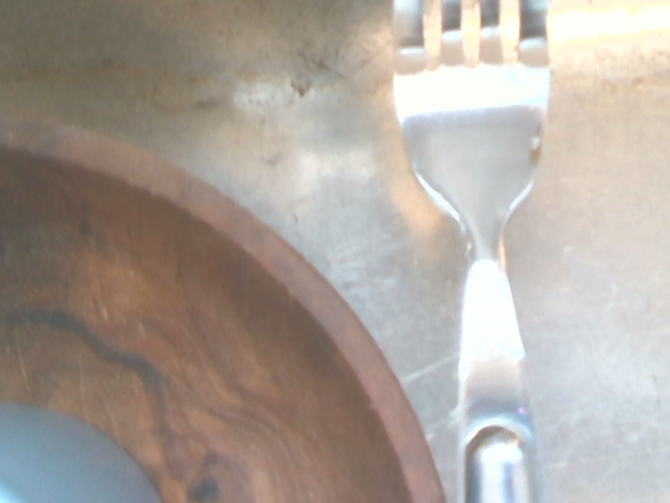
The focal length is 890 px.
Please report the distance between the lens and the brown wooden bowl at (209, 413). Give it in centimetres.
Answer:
20.0 cm, roughly.
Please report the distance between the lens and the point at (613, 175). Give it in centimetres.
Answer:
The point at (613, 175) sits about 20.6 cm away.
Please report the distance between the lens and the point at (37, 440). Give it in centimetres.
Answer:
The depth is 15.6 cm.
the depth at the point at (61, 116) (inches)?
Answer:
Maybe 8.3 in.
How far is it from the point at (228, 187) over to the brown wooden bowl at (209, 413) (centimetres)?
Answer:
My estimate is 5.2 cm.
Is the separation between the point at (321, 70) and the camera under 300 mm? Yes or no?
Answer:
yes
